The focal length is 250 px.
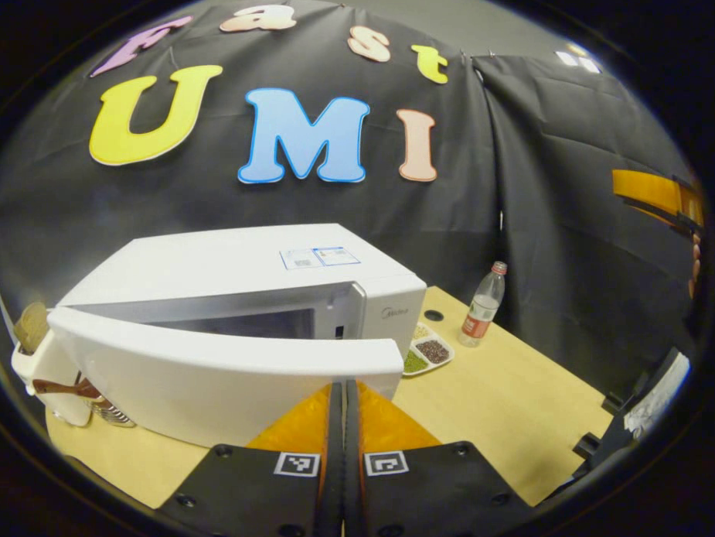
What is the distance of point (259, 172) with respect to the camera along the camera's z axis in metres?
0.532

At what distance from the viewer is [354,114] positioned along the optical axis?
59.6cm

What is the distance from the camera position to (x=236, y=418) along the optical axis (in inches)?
5.55

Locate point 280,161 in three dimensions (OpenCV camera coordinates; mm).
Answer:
(-191, -310, 551)

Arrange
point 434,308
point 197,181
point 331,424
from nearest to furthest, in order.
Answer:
point 331,424
point 197,181
point 434,308

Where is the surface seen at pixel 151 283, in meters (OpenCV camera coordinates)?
(-0.220, 0.017, 0.197)

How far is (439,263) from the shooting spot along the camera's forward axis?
885mm

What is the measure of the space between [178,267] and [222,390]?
0.649 feet

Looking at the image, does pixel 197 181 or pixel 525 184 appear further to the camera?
pixel 525 184

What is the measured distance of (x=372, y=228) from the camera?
0.749 m

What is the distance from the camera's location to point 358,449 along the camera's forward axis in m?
0.069

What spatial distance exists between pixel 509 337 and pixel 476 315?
7.83 inches

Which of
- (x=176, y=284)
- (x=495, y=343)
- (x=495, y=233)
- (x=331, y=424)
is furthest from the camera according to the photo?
(x=495, y=233)

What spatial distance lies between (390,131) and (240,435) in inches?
34.41

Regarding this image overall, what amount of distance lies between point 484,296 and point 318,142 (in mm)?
598

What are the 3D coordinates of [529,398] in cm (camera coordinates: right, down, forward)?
(37.6, 30.7, 36.1)

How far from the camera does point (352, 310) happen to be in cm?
25.8

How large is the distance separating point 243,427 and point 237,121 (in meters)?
0.660

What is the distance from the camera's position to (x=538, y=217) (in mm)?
739

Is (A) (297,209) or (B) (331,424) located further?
(A) (297,209)

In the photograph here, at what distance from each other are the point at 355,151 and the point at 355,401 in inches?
27.81

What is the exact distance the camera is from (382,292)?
247 millimetres
